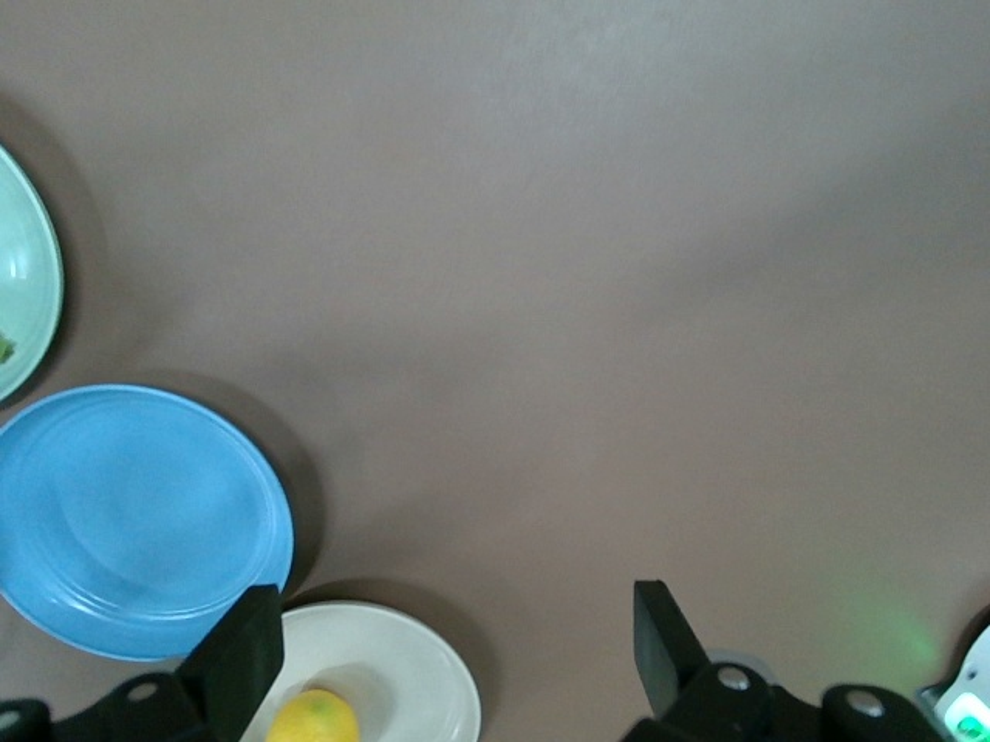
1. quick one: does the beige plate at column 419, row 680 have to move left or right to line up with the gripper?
right
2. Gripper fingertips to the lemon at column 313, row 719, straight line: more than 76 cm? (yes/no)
no
